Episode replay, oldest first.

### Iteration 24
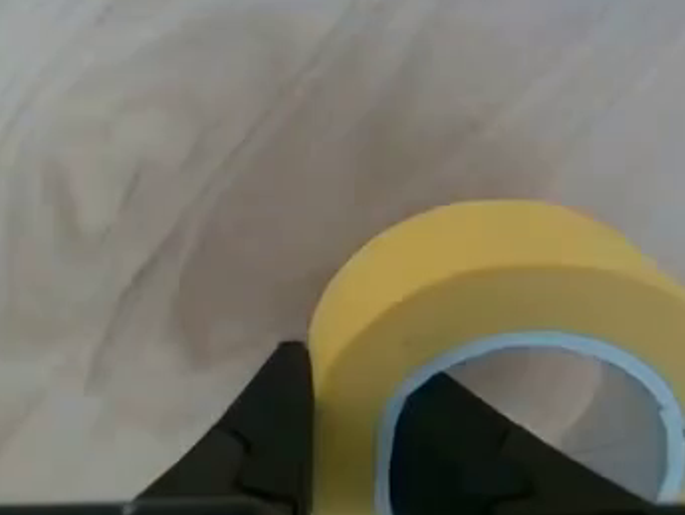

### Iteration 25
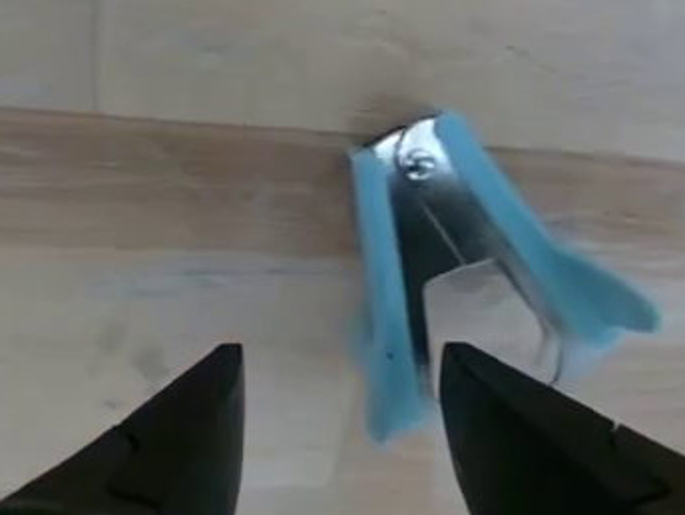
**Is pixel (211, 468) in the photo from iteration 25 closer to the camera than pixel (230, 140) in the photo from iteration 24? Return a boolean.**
true

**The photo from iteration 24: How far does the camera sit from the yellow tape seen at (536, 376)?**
roughly 5.2 in

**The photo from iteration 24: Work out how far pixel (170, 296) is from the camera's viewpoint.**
roughly 4.7 in

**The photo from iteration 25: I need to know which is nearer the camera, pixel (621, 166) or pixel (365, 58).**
pixel (365, 58)

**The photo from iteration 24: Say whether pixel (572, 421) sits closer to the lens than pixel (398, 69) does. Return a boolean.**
false

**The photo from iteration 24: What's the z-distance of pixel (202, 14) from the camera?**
roughly 4.1 in

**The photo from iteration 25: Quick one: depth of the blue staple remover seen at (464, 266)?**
roughly 4.6 in

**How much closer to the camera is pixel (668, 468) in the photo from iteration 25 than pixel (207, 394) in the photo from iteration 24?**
2.3 in

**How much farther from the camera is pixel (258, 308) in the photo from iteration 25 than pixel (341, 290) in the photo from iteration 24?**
1.3 in

